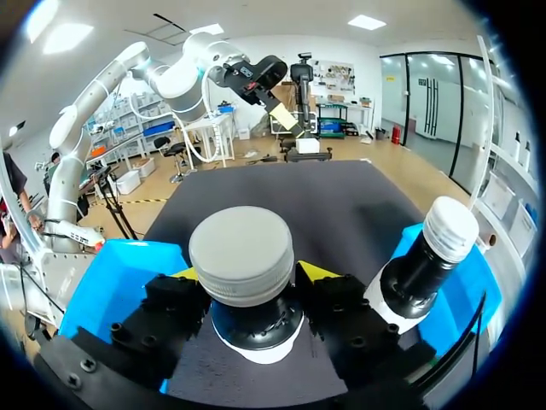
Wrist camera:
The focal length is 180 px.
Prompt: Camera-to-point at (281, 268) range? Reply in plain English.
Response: Somewhere near 0.07 m.

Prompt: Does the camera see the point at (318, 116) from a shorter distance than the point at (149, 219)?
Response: nope

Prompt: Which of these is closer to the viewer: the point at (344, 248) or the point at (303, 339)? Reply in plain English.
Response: It looks like the point at (303, 339) is nearer.

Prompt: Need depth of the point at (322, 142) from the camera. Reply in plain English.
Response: Close to 3.25 m.

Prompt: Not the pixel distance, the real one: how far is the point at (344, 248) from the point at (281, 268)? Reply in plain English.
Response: My estimate is 0.27 m.

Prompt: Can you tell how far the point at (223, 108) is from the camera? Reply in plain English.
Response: 2.75 m or so.

